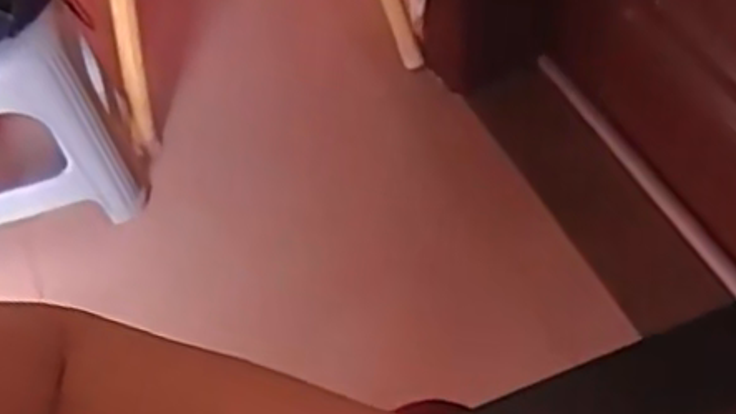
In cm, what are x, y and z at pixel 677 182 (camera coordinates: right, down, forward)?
(46.4, -3.7, 141.4)

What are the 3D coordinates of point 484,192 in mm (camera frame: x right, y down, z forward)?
(205, -26, 1670)

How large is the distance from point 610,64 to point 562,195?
0.854 ft

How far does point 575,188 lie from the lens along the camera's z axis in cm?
155.2

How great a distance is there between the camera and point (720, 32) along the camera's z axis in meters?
1.155

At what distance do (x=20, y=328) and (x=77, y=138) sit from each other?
102.8cm

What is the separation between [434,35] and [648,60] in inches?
16.02

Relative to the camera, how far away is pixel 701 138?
51.55 inches

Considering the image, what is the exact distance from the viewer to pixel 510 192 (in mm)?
1627

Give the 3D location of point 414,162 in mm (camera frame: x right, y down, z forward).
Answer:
(89, -82, 1777)

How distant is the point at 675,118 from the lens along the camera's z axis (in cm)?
133.3

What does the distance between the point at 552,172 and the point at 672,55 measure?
0.350 meters

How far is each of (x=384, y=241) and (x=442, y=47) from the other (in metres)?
0.473

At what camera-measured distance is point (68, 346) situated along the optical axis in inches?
13.21

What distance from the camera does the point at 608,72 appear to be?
1405mm

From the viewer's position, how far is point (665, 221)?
1.464m

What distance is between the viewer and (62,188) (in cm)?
137.3

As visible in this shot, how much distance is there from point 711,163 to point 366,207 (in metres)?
0.776
